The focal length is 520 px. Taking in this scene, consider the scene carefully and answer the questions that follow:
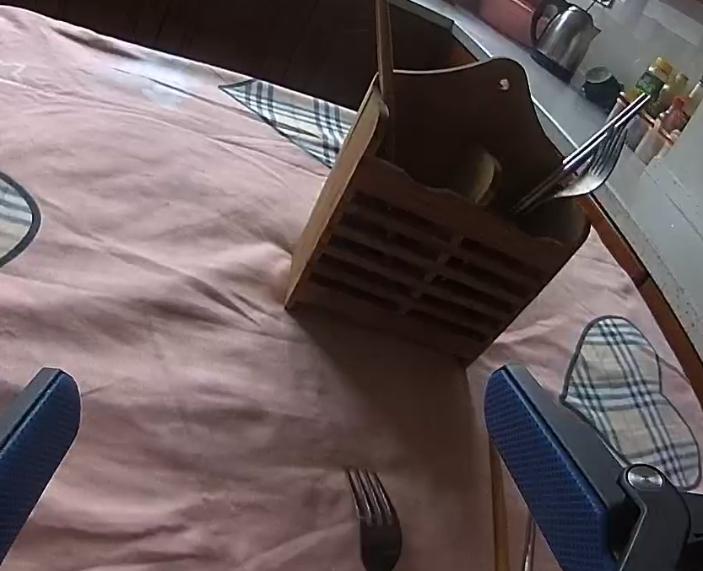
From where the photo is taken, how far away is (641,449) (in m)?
0.383

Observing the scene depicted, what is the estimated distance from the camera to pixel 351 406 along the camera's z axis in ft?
0.964

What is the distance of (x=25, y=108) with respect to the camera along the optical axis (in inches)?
12.98

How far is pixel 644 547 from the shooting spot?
0.060 meters

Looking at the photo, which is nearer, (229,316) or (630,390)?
(229,316)

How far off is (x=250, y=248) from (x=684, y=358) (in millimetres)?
538

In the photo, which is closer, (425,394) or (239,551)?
(239,551)

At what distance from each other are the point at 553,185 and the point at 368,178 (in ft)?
0.456

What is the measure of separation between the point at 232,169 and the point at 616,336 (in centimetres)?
40.6

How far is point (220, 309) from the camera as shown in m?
0.296

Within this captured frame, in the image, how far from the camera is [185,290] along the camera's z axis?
0.952ft

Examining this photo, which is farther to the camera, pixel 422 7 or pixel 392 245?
pixel 422 7

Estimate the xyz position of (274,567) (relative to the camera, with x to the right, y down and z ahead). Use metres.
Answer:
(-0.029, 0.126, 0.206)

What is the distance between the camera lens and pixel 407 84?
292mm

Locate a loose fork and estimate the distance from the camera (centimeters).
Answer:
[377, 540], 23.7 centimeters

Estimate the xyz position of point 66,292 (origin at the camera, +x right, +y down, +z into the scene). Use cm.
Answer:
(-15.0, 0.7, 24.7)

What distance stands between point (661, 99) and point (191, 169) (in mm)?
1292

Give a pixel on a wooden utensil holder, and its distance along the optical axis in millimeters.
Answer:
(429, 245), 294 millimeters

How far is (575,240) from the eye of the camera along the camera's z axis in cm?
29.2
